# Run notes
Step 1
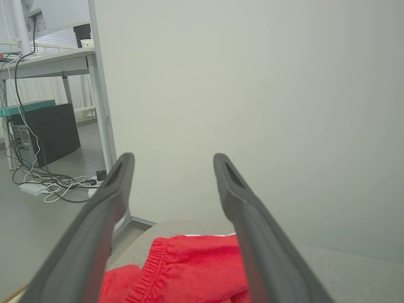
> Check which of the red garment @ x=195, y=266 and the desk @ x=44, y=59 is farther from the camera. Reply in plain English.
It's the desk.
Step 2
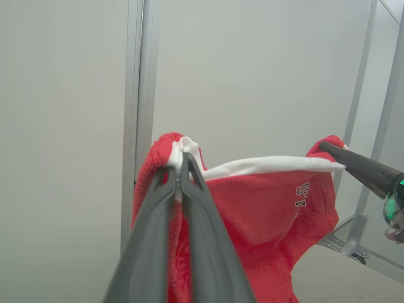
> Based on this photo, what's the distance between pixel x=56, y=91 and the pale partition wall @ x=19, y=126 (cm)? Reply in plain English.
Approximately 8.2 centimetres.
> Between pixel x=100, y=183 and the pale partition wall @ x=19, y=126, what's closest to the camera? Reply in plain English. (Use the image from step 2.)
It looks like the pale partition wall @ x=19, y=126 is nearer.
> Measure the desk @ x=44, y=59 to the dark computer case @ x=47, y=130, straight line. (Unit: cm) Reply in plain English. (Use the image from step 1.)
Estimated: 84.1 centimetres.
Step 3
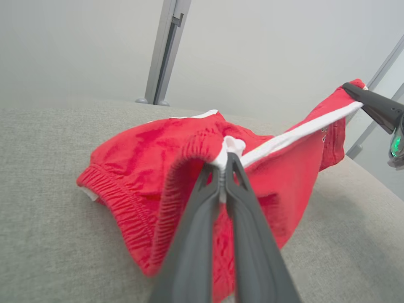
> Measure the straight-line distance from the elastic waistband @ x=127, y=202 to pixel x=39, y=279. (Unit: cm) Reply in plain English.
Roughly 6.5 centimetres.
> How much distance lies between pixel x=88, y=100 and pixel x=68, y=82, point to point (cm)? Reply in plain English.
~30.8 centimetres
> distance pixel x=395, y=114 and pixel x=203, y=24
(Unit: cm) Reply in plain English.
Roughly 53.2 centimetres.
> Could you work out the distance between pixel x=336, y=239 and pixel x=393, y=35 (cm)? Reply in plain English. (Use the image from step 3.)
I get 110.3 centimetres.
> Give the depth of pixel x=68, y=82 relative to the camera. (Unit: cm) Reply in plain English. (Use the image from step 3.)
About 56.3 centimetres.
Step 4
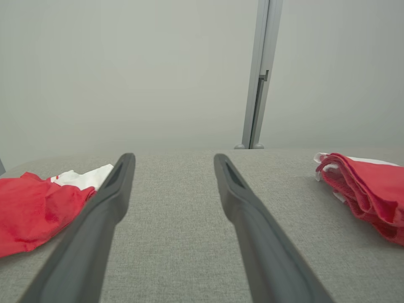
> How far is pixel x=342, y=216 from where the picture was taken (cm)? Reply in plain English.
The depth is 28.5 centimetres.
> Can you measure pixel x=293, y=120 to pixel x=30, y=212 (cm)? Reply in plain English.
That's roughly 77.6 centimetres.
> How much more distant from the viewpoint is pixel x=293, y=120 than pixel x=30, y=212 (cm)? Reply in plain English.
Approximately 53.6 centimetres.
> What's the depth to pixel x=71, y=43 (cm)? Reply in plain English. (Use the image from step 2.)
Depth: 31.2 centimetres.
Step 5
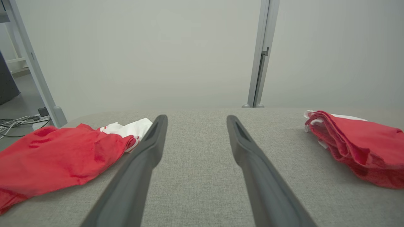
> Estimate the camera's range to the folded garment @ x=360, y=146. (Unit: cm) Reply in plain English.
Estimated at 19.7 centimetres.
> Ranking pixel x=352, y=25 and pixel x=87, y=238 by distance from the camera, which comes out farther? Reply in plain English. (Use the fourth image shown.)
The farther one is pixel x=352, y=25.
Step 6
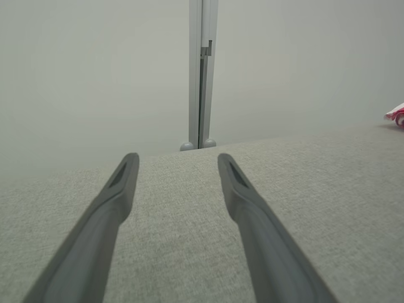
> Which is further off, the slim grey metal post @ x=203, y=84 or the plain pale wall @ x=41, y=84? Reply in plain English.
It would be the slim grey metal post.
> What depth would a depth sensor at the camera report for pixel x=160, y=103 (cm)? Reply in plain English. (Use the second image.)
About 42.3 centimetres from the camera.
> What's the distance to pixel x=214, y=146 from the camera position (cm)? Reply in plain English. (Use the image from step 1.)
The camera is 63.2 centimetres from pixel x=214, y=146.
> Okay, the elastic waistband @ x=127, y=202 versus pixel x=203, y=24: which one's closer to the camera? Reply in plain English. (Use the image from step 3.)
Looks like the elastic waistband @ x=127, y=202.
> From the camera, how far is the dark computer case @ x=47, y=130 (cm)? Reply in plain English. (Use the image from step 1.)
Its depth is about 148.8 centimetres.
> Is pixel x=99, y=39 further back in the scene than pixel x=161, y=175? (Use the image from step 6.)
yes
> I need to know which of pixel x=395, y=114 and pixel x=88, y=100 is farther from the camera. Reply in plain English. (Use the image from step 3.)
Pixel x=88, y=100 is more distant.
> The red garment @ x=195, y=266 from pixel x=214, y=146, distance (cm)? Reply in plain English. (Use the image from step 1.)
I'd say 45.9 centimetres.
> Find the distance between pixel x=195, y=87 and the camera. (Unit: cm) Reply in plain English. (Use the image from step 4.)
Estimated at 67.2 centimetres.
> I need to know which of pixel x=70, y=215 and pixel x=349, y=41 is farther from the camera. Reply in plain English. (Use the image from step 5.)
Pixel x=349, y=41 sits farther back.
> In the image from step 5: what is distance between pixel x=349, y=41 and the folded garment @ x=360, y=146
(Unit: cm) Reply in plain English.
About 67.4 centimetres.
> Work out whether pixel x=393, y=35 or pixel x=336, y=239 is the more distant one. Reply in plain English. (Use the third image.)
The more distant is pixel x=393, y=35.
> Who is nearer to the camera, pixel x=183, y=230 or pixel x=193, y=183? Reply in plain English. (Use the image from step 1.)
Pixel x=183, y=230, by the look of it.
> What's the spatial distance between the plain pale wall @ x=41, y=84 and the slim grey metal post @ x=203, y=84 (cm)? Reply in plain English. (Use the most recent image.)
About 36.3 centimetres apart.
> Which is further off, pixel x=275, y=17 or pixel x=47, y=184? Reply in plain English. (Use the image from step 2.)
Pixel x=275, y=17 is the farther one.
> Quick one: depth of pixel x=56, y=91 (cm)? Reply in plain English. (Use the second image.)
Close to 31.6 centimetres.
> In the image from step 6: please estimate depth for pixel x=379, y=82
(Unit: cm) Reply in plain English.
Roughly 75.2 centimetres from the viewpoint.
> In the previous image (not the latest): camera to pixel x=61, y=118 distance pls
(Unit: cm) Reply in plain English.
Its depth is about 79.0 centimetres.
